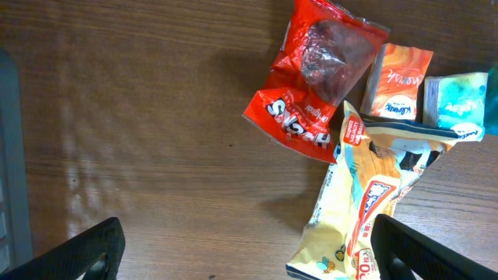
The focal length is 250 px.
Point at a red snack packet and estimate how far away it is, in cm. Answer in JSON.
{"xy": [332, 43], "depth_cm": 24.0}
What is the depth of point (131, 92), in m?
0.282
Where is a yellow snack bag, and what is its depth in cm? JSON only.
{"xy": [386, 151], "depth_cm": 24.0}
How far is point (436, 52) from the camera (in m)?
0.283
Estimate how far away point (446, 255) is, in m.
0.064
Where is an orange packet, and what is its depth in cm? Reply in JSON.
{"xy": [401, 62], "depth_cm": 25.0}
